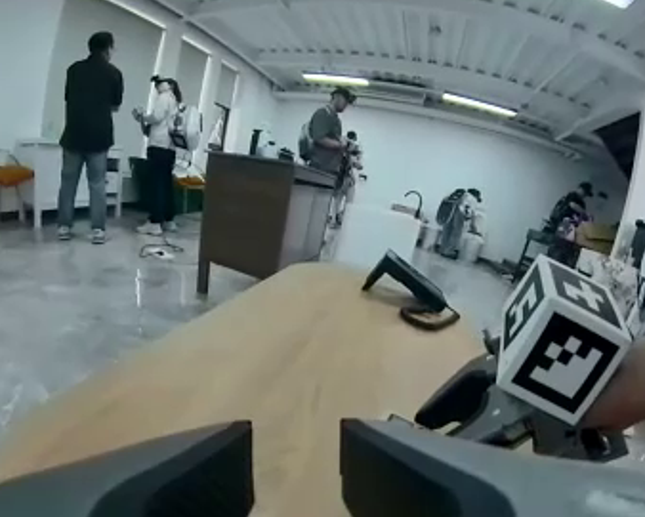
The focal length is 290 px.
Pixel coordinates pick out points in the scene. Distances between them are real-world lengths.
distance from the spot at x=499, y=279 to the spot at x=546, y=409 is roughly 4.69 m
distance from the spot at x=178, y=243 to the spot at x=81, y=86 is roughly 1.44 m
distance from the spot at x=418, y=414 to the spot at x=327, y=41 is roughly 4.96 m
Of the spot at x=178, y=243 and the spot at x=327, y=41, the one in front from the camera's view is the spot at x=178, y=243.
Checking the spot at x=348, y=44 against the spot at x=81, y=86, the farther from the camera turns out to be the spot at x=348, y=44.
The estimated depth of the spot at x=499, y=279 from the camera is 4.08 m.
